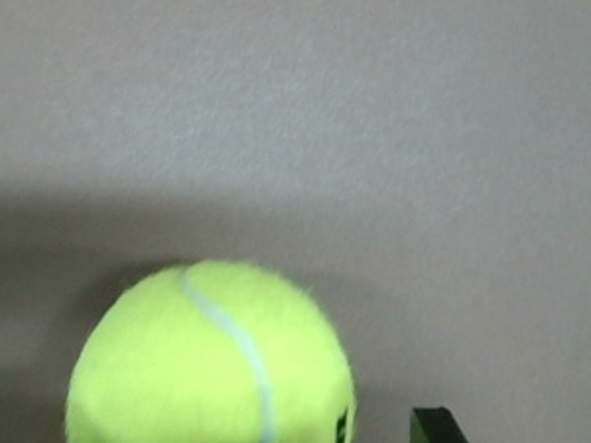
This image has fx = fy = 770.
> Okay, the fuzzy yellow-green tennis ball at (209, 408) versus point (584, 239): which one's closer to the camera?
the fuzzy yellow-green tennis ball at (209, 408)
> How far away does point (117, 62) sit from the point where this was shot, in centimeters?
20.5 cm
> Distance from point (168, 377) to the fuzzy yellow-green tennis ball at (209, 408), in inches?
0.4 in
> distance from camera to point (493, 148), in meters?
0.222 m
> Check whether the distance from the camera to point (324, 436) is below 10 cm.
no
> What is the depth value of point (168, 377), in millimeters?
161 mm
